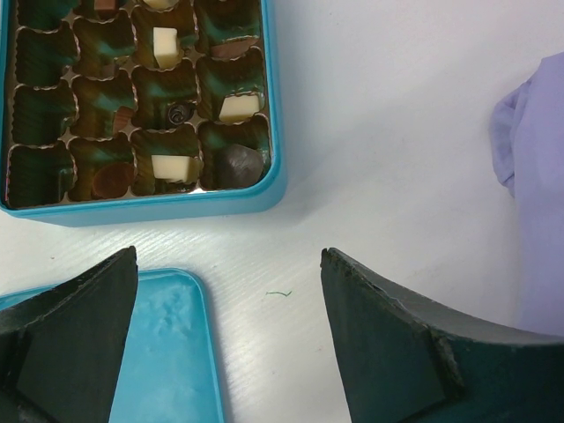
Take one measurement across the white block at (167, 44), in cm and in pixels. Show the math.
Actual size ≈ 2.6 cm
Endpoints: (167, 28), (167, 68)
Size in pixels = 68 − 28 = 40 px
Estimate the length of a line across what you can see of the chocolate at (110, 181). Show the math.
Actual size ≈ 2.6 cm
Endpoints: (92, 181), (132, 181)
Size in pixels = 132 − 92 = 40 px
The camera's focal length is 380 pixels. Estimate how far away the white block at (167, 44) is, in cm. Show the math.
Depth = focal length × actual size ÷ size in pixels = 380 × 2.6 ÷ 40 = 24.7 cm
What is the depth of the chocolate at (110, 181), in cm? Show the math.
Depth = focal length × actual size ÷ size in pixels = 380 × 2.6 ÷ 40 = 24.7 cm
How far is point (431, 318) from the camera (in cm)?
7.9
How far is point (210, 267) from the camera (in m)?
0.262
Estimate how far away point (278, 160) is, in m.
0.206
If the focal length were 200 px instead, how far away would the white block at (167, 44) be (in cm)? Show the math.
Depth = focal length × actual size ÷ size in pixels = 200 × 2.6 ÷ 40 = 13.0 cm
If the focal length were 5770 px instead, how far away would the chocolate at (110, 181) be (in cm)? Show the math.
Depth = focal length × actual size ÷ size in pixels = 5770 × 2.6 ÷ 40 = 375.1 cm
